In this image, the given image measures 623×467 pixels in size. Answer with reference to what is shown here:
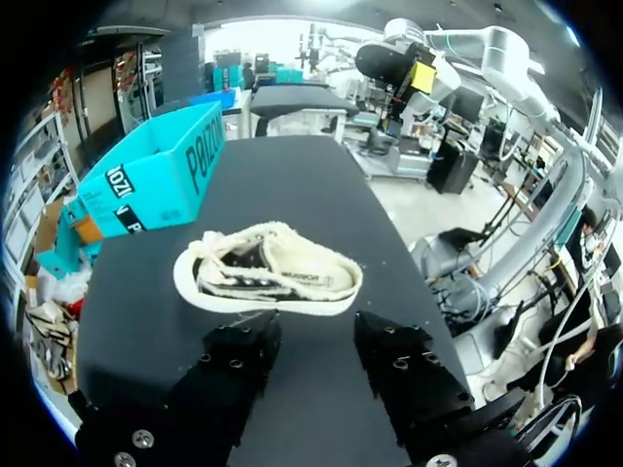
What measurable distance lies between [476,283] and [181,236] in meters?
1.11

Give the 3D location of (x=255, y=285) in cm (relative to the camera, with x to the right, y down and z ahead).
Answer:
(-6.3, 4.7, 20.3)

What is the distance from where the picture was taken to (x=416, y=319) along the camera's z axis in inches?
10.69

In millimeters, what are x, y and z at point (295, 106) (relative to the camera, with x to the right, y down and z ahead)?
(-131, -813, 1067)

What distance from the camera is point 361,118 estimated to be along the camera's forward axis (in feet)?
8.96

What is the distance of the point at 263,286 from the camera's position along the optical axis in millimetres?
202

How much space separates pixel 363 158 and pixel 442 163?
86.4 centimetres

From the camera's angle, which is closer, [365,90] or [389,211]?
[389,211]

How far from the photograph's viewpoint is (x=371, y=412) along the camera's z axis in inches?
7.17

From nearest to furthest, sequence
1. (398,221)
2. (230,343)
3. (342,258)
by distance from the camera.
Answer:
(230,343)
(342,258)
(398,221)

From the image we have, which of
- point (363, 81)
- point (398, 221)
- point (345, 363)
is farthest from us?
point (363, 81)

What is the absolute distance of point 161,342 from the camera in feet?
0.66

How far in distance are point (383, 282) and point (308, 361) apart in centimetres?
16.7

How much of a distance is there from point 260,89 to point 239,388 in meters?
2.28

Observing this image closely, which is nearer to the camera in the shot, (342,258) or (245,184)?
(342,258)

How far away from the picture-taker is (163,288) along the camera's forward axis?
0.845ft

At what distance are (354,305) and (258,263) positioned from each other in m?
0.15

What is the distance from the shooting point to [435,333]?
0.26m

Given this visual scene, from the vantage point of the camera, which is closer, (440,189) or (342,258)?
(342,258)

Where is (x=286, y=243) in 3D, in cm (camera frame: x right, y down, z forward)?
(-3.6, 0.5, 24.7)

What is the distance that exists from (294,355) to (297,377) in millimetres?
29

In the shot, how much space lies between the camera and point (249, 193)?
425mm

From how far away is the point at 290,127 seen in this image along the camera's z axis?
103.40 inches
